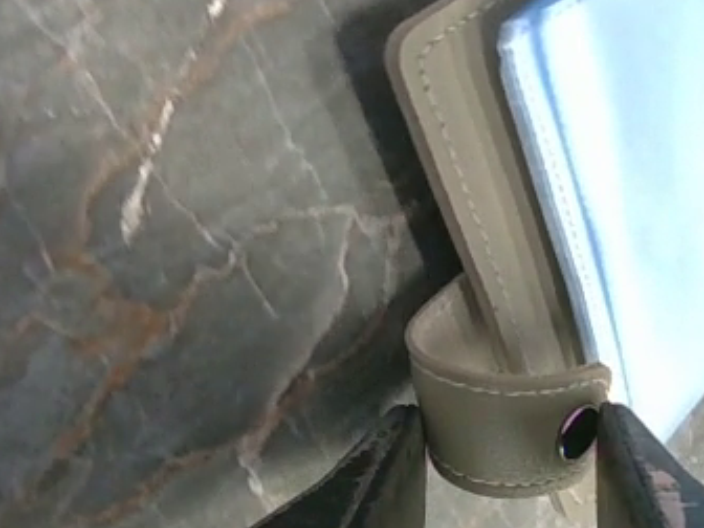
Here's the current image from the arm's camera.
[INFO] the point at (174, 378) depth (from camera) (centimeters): 13.0
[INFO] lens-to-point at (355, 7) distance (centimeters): 12.9
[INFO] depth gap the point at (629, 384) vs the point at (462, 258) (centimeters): 2.2
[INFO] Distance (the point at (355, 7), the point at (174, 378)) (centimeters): 5.7
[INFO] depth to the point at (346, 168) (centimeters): 13.5
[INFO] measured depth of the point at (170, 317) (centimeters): 12.8
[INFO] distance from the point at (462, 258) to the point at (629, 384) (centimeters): 4.7
